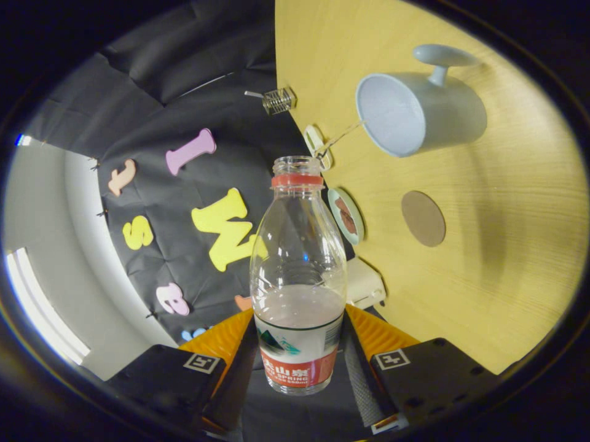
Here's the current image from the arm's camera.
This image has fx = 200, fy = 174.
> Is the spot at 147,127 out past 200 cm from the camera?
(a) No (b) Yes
(a) No
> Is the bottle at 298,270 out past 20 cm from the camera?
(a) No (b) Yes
(a) No
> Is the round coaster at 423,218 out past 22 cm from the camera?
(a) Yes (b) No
(a) Yes
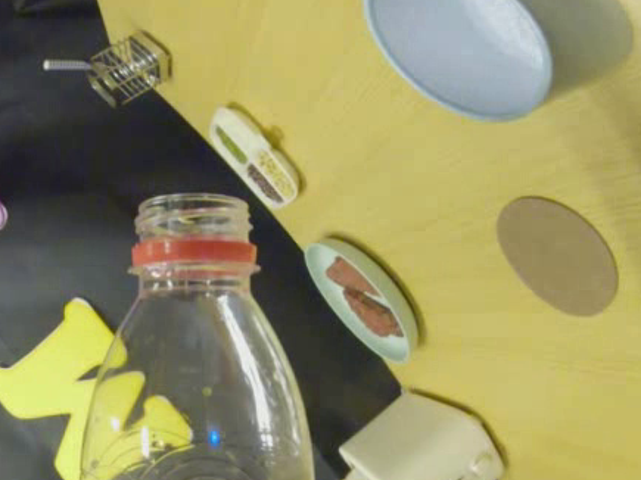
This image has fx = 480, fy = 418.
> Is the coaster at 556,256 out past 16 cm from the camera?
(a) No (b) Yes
(b) Yes
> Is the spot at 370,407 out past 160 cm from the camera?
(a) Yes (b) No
(b) No
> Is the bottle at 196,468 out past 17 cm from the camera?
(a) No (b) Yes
(a) No
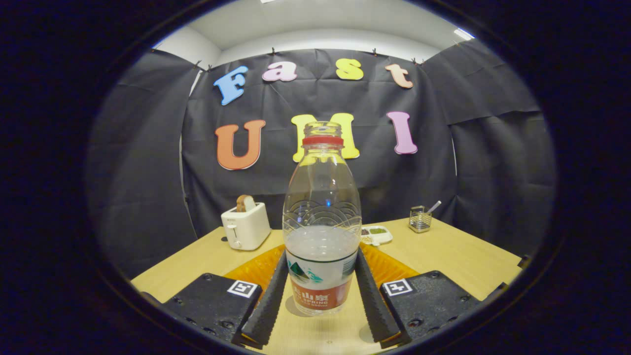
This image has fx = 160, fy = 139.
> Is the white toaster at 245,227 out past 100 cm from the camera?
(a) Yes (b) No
(b) No
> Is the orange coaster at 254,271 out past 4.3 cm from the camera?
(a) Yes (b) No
(a) Yes
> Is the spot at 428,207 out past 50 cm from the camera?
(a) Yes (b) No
(a) Yes
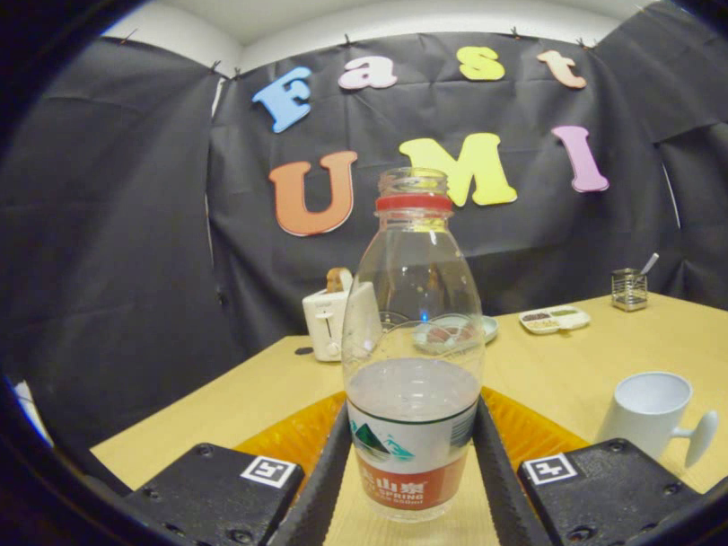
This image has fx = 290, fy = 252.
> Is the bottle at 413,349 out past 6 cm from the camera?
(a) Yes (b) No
(a) Yes
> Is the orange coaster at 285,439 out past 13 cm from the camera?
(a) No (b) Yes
(a) No
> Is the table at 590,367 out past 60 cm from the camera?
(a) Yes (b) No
(b) No
